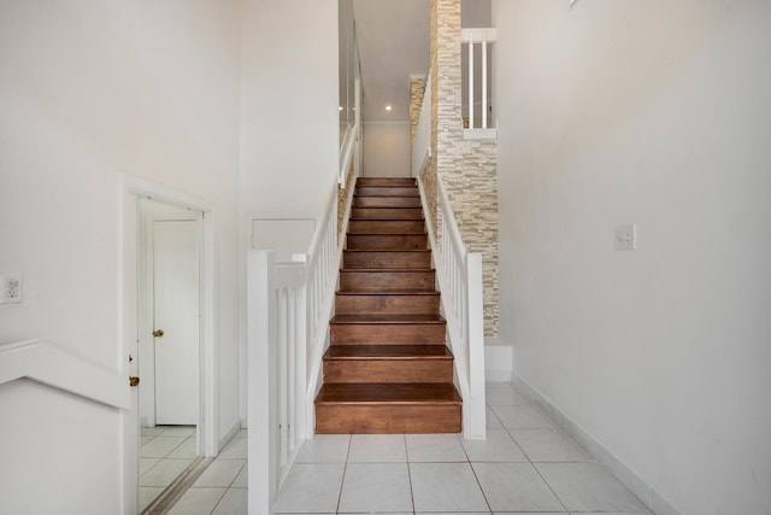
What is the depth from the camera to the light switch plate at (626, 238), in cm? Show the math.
Edges: (625, 224), (625, 250)
Physical span across the line of sight ≈ 12.6 cm
Span in the image = 250 − 224 = 26 px
Focal length ≈ 370 px
Depth = focal length × physical span / span in the image = 370 × 12.6 / 26 = 179.3 cm
